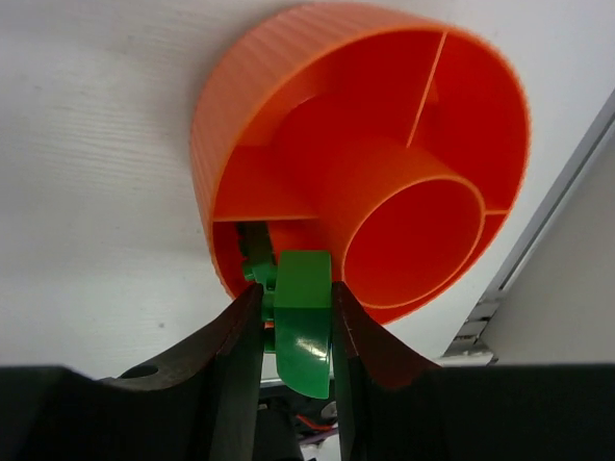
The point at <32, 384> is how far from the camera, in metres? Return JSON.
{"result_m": 0.034}
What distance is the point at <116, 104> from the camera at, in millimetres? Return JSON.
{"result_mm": 204}
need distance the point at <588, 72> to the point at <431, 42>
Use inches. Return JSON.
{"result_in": 8.6}
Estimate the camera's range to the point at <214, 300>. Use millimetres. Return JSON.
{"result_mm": 299}
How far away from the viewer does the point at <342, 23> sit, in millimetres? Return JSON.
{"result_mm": 158}
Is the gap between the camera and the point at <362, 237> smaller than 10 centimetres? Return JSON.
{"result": false}
